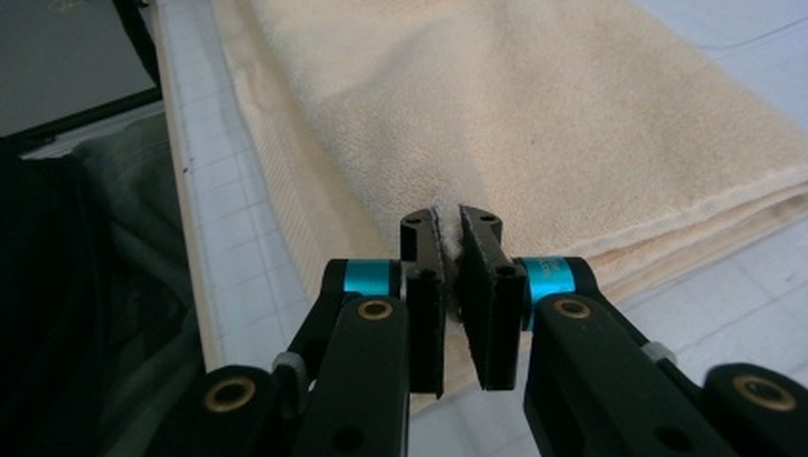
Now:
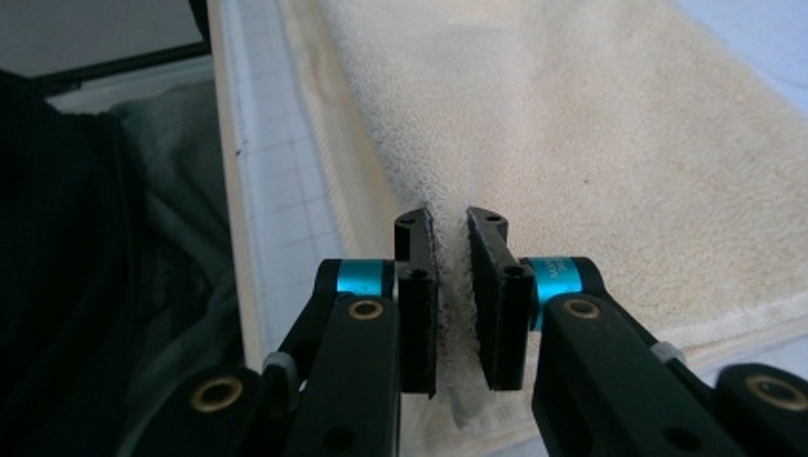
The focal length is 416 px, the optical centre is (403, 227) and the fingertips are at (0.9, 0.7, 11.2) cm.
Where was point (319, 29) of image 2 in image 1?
[253, 47]
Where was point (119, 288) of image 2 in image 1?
[88, 317]
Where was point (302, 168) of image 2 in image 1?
[245, 176]
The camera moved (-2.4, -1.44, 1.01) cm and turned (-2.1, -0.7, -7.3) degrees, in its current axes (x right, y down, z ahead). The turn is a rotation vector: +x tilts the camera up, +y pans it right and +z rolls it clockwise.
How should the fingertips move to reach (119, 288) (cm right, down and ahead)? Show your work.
In image 1: (88, 317)
Lens distortion: small
Without the rotation = (88, 317) rotated by (2.1, 0.7, 7.3) degrees = (90, 261)
Parallax in x = 90 - 119 = -29 px
Pixels from centre = 90 - 403 = -313 px
Depth = (focal length × move right - pixels from centre × move ahead) / parallax = (416 × (-2.4) - (-313) × 1.01) / (-29) = (-998.4 - (-316.13)) / (-29) = -682.27 / (-29) = 23.5 cm
Right of the camera ≈ -16.2 cm
Down from the camera ≈ 3.5 cm
From the fingertips = (right, down, depth) - fingertips = (-16.2, 3.5, 23.5) - (0.9, 0.7, 11.2) = (-17.1, 2.8, 12.3) cm
Would the fingertips close on that exact spot? no
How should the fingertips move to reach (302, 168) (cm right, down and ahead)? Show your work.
In image 1: (245, 176)
Lens distortion: small
Without the rotation = (245, 176) rotated by (2.1, 0.7, 7.3) degrees = (259, 141)
Parallax in x = 259 - 302 = -43 px
Pixels from centre = 259 - 403 = -144 px
Depth = (focal length × move right - pixels from centre × move ahead) / parallax = (416 × (-2.4) - (-144) × 1.01) / (-43) = (-998.4 - (-145.44)) / (-43) = -852.96 / (-43) = 19.8 cm
Right of the camera = (x - centre x) × depth / focal length = (302 - 403) × 19.8 / 416 = -4.8 cm
Down from the camera = (y - centre y) × depth / focal length = (168 - 227) × 19.8 / 416 = -2.8 cm
From the fingertips = (right, down, depth) - fingertips = (-4.8, -2.8, 19.8) - (0.9, 0.7, 11.2) = (-5.7, -3.5, 8.6) cm
Would the fingertips close on that exact spot? no
